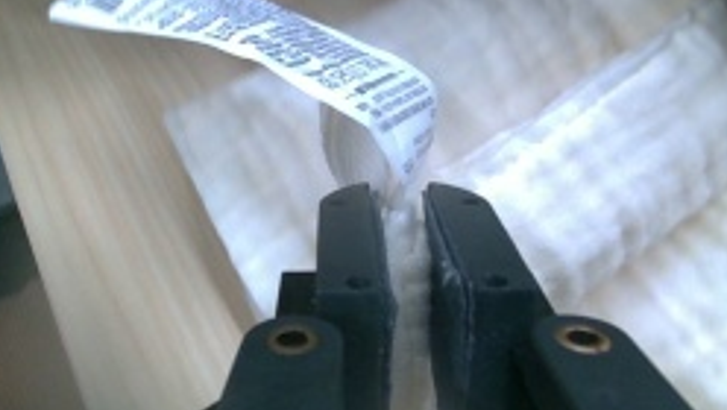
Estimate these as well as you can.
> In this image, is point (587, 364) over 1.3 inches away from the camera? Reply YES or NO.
YES
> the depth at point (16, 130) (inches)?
7.8
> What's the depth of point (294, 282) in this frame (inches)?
3.5
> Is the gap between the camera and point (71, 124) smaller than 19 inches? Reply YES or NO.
YES
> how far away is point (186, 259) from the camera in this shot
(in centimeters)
16.4
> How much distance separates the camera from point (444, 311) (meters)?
0.085
